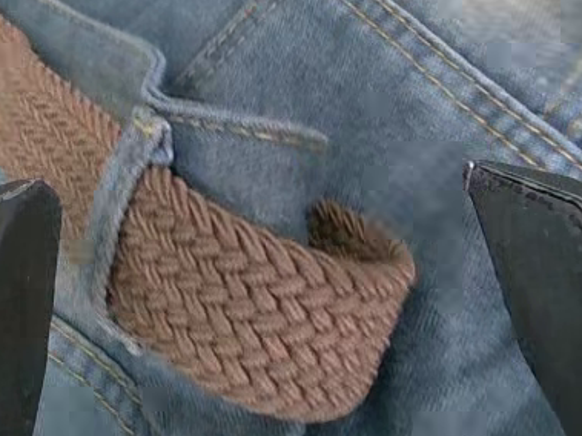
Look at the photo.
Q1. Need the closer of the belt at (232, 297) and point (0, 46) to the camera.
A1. The belt at (232, 297)

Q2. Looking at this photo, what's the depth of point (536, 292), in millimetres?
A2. Roughly 88 millimetres

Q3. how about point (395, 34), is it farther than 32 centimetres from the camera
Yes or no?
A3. No

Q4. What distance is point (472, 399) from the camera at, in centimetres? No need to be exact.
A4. Roughly 12 centimetres

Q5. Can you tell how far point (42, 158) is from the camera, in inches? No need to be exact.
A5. Roughly 6 inches

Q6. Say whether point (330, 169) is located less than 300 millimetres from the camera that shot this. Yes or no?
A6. Yes

